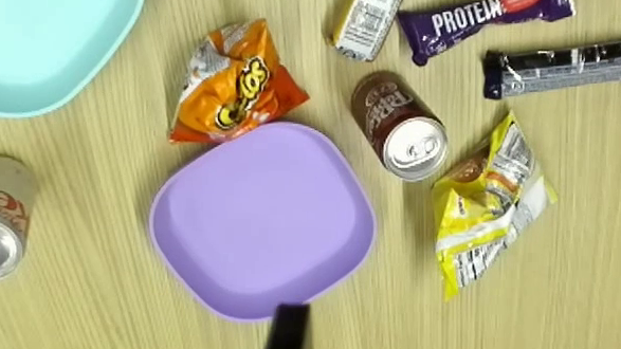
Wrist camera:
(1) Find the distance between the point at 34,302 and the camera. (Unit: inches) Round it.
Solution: Around 29 inches.
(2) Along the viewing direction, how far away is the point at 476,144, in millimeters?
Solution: Around 728 millimeters.
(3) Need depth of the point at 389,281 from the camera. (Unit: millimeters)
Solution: Around 784 millimeters.
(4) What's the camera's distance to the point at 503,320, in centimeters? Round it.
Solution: Around 84 centimeters.
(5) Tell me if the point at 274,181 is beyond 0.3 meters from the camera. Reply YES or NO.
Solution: YES.
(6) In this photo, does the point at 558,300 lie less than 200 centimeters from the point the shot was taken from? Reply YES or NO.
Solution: YES.
